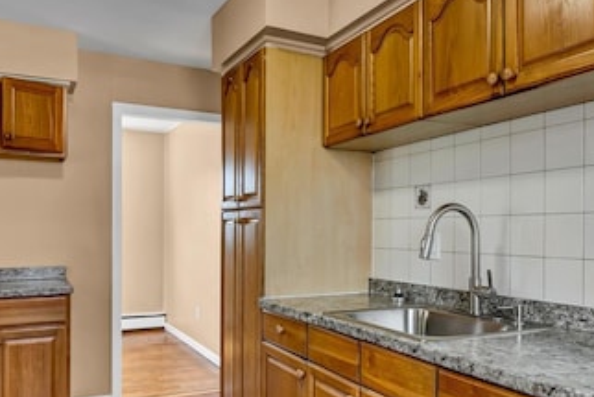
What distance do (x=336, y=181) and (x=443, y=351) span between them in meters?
1.42

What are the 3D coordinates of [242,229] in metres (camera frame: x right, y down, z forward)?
(-0.27, 0.17, 2.82)

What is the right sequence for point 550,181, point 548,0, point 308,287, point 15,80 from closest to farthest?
1. point 548,0
2. point 550,181
3. point 308,287
4. point 15,80

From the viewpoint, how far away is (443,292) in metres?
2.27

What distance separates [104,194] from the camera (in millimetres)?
3767

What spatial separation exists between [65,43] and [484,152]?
259cm

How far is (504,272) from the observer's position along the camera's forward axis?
199 cm

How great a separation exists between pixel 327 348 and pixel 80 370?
2.34m

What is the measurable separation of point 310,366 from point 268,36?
4.86 ft

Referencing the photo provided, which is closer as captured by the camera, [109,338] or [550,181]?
[550,181]

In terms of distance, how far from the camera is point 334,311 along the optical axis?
2160 mm

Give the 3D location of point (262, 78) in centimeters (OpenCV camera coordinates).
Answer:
(-15, -55, 262)

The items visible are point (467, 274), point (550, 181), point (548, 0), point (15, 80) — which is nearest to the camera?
point (548, 0)

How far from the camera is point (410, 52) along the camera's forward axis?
208cm

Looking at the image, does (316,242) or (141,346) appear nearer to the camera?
(316,242)

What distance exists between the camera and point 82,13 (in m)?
3.19

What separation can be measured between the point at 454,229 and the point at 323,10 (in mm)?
1184

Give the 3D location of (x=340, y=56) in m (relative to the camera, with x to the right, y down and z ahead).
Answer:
(0.21, -0.64, 2.57)

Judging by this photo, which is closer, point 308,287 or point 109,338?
point 308,287

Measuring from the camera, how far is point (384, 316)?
7.38 feet

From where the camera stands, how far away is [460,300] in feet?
7.14

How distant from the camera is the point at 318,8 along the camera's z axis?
8.57 feet

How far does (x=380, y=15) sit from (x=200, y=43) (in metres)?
1.62
